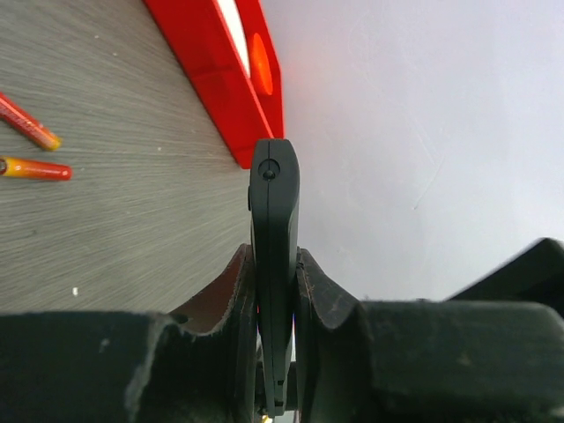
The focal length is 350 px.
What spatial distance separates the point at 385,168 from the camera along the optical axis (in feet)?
2.37

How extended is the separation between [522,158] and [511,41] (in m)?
0.22

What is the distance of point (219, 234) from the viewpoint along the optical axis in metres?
0.46

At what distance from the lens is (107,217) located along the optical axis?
257mm

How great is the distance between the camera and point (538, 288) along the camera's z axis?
0.19 m

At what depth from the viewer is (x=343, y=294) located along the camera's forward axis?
0.302 ft

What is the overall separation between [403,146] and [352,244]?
232 mm

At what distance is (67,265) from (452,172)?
2.273 feet

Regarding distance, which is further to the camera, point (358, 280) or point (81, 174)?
point (358, 280)

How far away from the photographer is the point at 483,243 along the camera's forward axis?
2.322 feet

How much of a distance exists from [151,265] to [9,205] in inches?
5.14

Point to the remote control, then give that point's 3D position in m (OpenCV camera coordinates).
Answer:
(275, 198), at (-0.002, -0.004, 0.090)

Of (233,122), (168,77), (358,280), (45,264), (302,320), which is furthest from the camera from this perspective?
(358,280)

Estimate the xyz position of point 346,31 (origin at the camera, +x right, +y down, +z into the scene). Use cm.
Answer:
(13.0, -37.1, 70.0)

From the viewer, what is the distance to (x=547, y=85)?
64.6 centimetres

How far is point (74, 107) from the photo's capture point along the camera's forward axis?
0.792 ft

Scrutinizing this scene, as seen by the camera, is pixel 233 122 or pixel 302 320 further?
pixel 233 122

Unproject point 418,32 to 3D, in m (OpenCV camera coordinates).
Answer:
(0.267, -0.357, 0.675)
